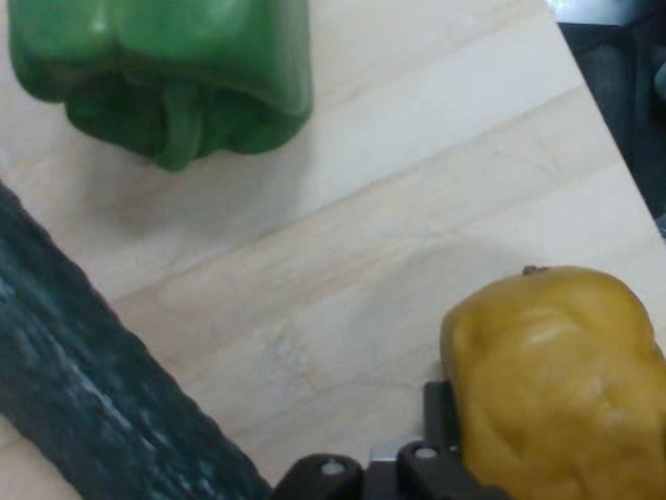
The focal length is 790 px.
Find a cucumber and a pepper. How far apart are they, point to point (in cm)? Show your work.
Cucumber: at (91, 426), depth ≈ 18.7 cm
Pepper: at (161, 50), depth ≈ 16.5 cm
Offset in the image plane ≈ 8.5 cm
Depth offset = 18.7 − 16.5 = 2.2 cm
Straight-line distance = √(offset in the image plane² + depth offset²) = √(8.5² + 2.2²) = 8.8 cm
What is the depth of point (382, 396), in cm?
22.5
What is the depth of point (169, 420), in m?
0.19
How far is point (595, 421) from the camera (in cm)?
15.4
